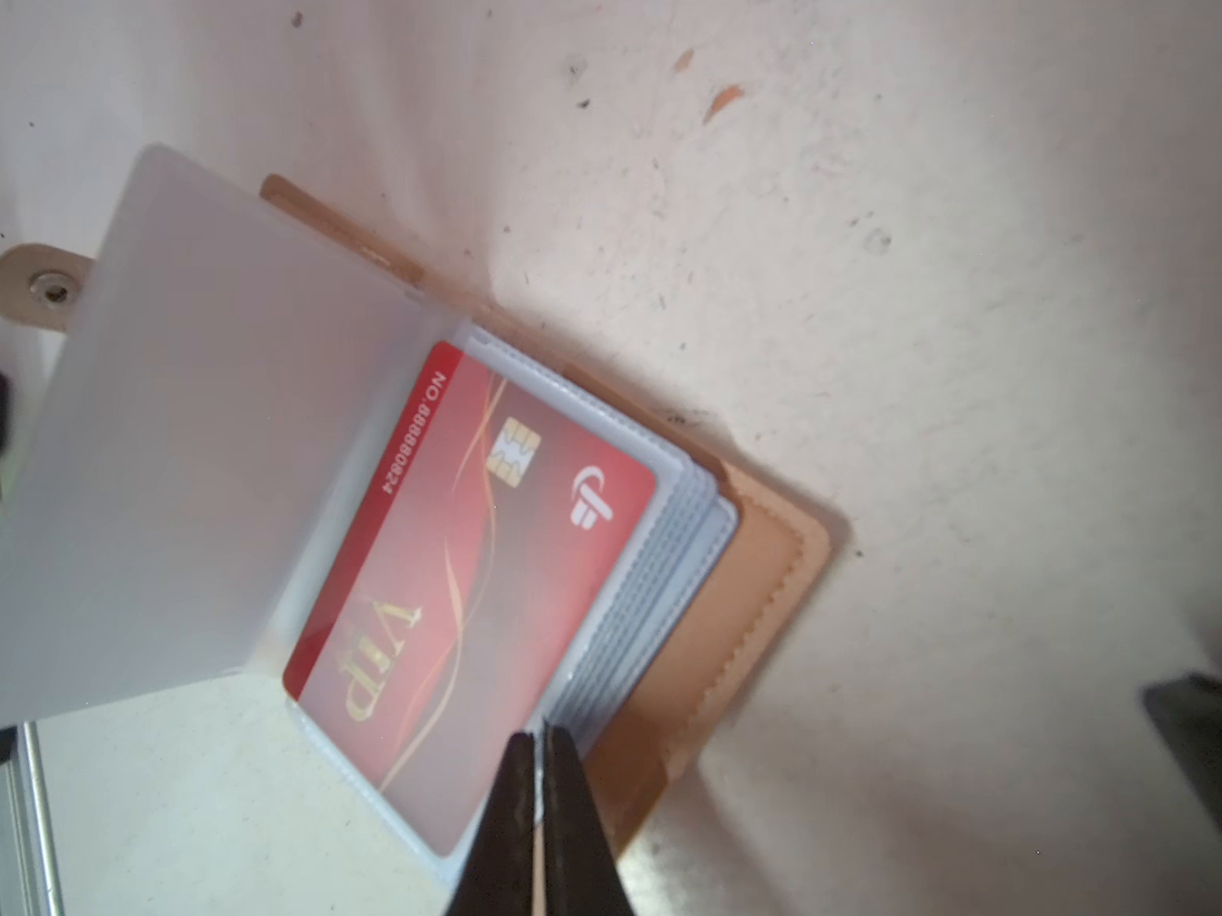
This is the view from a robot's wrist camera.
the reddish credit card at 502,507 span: 3.3 inches.
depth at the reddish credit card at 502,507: 4.0 inches.
